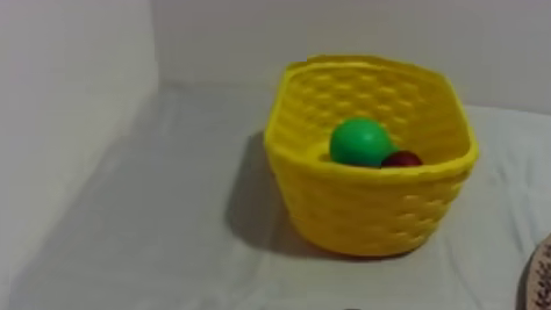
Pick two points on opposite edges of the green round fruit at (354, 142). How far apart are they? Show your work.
True size ≈ 6.4 cm
Endpoints: (330, 142), (392, 142)
Size in the image = 392 - 330 = 62 px
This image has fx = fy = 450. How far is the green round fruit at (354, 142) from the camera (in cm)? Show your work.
Depth = focal length * true size / size in the image = 450 * 6.4 / 62 = 46.5 cm
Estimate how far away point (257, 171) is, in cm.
51.4
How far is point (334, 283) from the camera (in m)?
0.385
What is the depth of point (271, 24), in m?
0.625
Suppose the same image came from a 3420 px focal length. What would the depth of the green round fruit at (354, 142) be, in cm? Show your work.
Depth = focal length * true size / size in the image = 3420 * 6.4 / 62 = 353.0 cm
